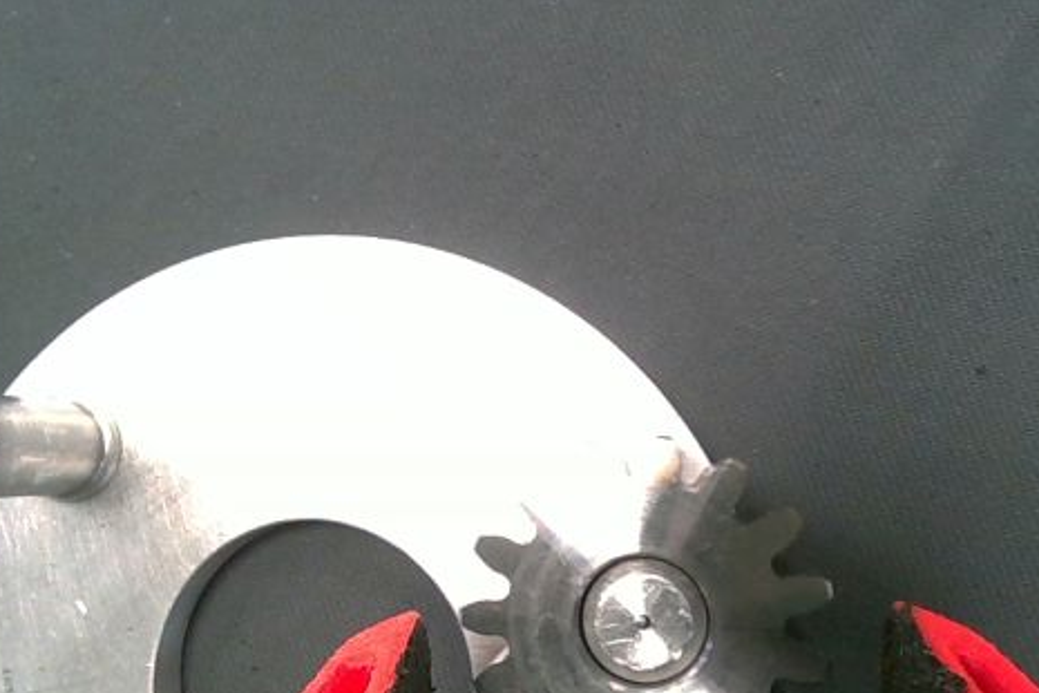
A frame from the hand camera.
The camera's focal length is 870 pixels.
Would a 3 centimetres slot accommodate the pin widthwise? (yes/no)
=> yes
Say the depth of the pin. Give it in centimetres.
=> roughly 9.3 centimetres
